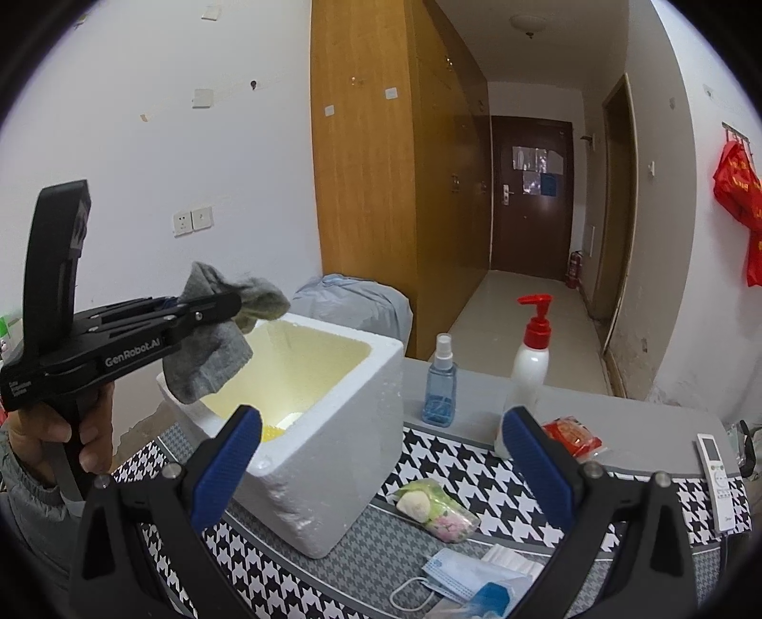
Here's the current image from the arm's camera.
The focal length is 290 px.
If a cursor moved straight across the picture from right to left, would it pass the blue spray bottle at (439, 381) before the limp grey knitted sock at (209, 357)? Yes.
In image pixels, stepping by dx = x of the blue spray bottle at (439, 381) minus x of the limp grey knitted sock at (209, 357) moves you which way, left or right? Right.
